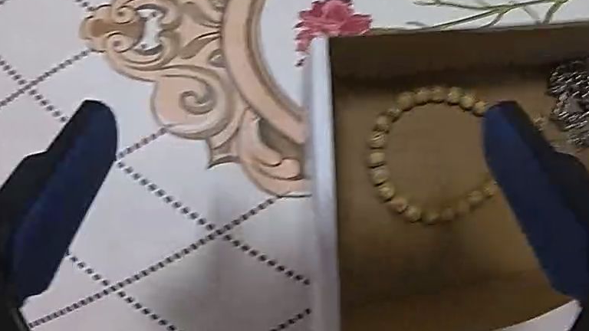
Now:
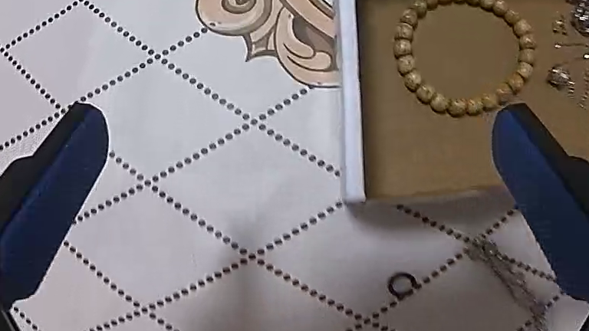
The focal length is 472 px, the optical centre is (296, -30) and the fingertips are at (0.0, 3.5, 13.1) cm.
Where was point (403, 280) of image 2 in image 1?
out of view
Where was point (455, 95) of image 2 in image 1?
[429, 205]
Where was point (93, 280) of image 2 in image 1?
out of view
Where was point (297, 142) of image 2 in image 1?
[264, 252]
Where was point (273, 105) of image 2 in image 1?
[238, 215]
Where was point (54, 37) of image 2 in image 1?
[1, 128]
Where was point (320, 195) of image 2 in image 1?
[289, 304]
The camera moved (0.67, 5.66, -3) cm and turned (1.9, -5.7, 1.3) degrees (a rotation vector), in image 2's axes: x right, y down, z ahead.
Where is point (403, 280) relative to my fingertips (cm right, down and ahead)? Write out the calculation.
In image 1: out of view, so can't triangulate
Estimated depth: about 18.4 cm
Right of the camera: about 5.1 cm
Down from the camera: about 14.7 cm
Offset = (right, down, depth) - fingertips = (5.1, 14.7, 18.4) - (0.0, 3.5, 13.1) = (5.1, 11.2, 5.3) cm
Between the fingers? no
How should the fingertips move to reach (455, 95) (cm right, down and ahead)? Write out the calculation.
In image 1: (429, 205)
Lens distortion: too large to triangulate
Estimated depth: about 22.7 cm
Right of the camera: about 8.2 cm
Down from the camera: about 6.5 cm
Offset = (right, down, depth) - fingertips = (8.2, 6.5, 22.7) - (0.0, 3.5, 13.1) = (8.2, 3.0, 9.6) cm
Between the fingers? no
